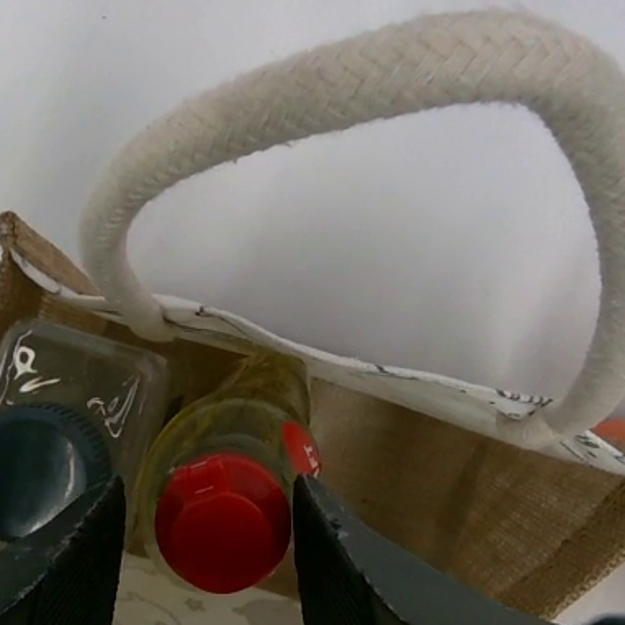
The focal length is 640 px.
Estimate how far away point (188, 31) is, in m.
0.328
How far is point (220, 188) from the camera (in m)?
0.329
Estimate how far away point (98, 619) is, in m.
0.119
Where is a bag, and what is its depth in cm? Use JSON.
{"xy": [493, 481], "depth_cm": 28.0}
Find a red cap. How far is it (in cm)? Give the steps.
Pixel: (224, 517)
Edge pixels: (223, 452), (223, 593)
Size in pixels = 593 − 452 = 141 px
Actual size ≈ 2.9 cm
Depth = focal length × actual size ÷ size in pixels = 640 × 2.9 ÷ 141 = 13.2 cm
